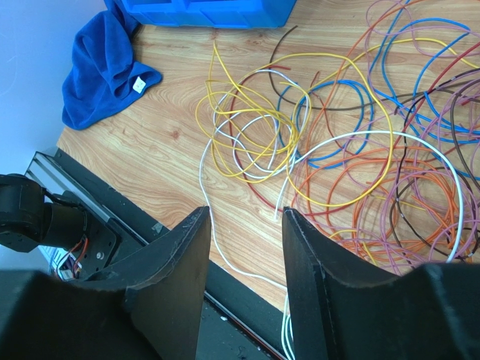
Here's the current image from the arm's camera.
The lateral correction needed for the blue bin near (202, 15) is to the left.
Ignoring sideways offset, the blue bin is ahead of the fingertips along the tool axis by 368 millimetres.
